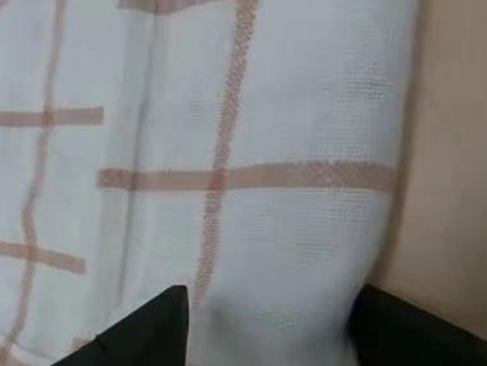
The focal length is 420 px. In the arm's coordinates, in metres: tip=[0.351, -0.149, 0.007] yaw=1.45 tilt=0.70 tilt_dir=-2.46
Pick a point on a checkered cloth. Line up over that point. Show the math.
Checkered cloth: at (94, 151)
Where the gripper would land: (276, 309)
Error right in the image ≈ -0.070 m
Error up in the image ≈ 0.054 m
Image right, in the arm's axes = (cos(yaw), sin(yaw)) = (cos(1.45), sin(1.45)) = (0.121, 0.993)
Image up, in the arm's axes = (-sin(yaw), cos(yaw)) = (-0.993, 0.121)
Move = error right × image right + error up × image up = -0.070 × (0.121, 0.993) + 0.054 × (-0.993, 0.121) = (-0.062, -0.063) m
New position = tip + move = (0.351, -0.149) + (-0.062, -0.063) = (0.289, -0.212) m
Length of the move = √((-0.062)² + (-0.063)²) = 0.088 m
Lined up before moving (within 0.02 m)? 0.088 ≥ 0.02, so no
